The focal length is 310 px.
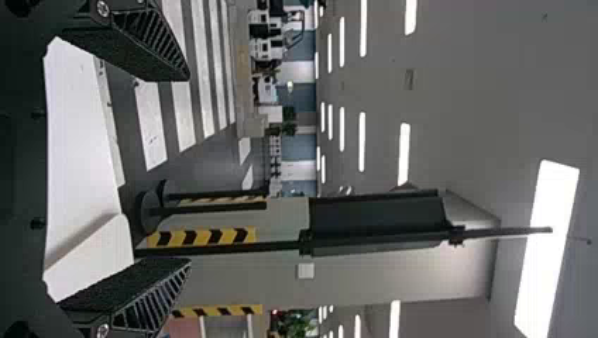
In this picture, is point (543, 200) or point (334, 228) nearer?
point (334, 228)

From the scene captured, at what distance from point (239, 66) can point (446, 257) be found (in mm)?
5718

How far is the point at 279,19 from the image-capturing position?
9.135 m

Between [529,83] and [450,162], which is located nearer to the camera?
[529,83]

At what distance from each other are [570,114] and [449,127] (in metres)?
1.319

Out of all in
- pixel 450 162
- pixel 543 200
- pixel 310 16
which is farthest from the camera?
pixel 310 16

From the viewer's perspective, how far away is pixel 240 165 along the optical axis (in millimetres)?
6620

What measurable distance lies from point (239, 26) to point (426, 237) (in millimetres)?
6549

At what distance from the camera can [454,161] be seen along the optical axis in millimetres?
2976

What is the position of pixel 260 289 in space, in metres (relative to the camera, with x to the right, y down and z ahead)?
(-0.338, 0.949, 2.376)

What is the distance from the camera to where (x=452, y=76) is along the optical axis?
2.984 metres

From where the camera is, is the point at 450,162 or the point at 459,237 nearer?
the point at 459,237

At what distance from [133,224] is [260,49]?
24.501 ft

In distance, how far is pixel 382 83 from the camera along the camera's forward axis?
16.635ft

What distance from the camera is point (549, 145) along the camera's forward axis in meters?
1.893

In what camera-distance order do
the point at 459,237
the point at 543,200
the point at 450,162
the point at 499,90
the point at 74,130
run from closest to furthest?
the point at 74,130 → the point at 459,237 → the point at 543,200 → the point at 499,90 → the point at 450,162

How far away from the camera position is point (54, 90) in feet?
1.384

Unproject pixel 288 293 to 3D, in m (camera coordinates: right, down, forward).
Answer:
(-0.120, 0.989, 2.394)

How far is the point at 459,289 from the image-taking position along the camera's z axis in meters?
2.465

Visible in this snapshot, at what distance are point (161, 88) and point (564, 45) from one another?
2.862 metres

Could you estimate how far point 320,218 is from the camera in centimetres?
159.6

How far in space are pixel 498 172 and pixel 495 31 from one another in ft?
3.579

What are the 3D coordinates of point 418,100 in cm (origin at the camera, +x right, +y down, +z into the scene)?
(140.3, -82.4, 374.8)
